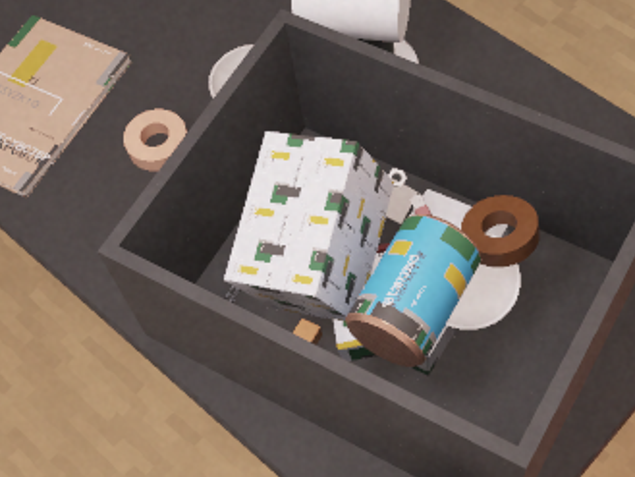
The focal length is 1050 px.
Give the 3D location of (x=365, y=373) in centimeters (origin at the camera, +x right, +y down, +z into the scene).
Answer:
(3.8, 10.6, 81.6)

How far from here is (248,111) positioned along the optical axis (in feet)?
3.314

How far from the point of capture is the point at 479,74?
3.821ft

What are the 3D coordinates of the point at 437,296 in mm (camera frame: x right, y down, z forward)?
(97, 47, 837)

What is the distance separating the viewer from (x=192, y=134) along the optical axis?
37.37 inches

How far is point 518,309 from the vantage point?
1.013m

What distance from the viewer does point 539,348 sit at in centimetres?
99.0

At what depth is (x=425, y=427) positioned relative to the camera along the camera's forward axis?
811mm

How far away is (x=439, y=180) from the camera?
1.084 metres

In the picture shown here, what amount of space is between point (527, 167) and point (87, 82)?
1.698 feet

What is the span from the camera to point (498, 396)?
0.970m
